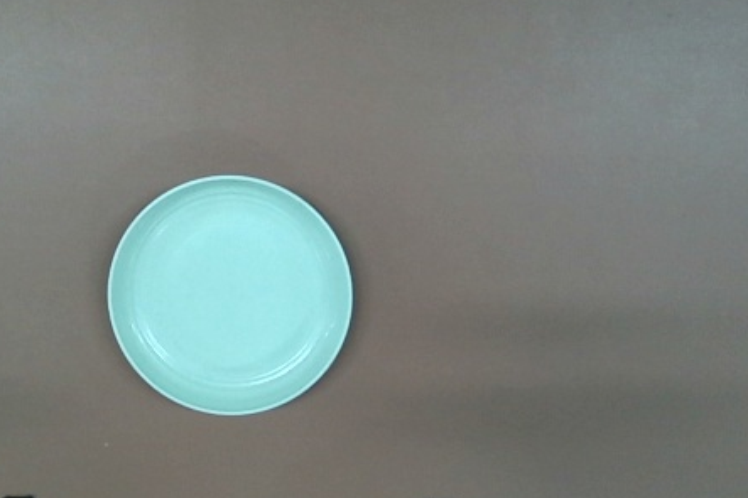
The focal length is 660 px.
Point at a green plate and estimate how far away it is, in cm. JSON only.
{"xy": [232, 292], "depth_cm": 55.1}
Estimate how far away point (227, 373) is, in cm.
56.1
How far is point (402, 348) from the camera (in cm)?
56.2
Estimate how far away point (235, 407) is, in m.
0.554
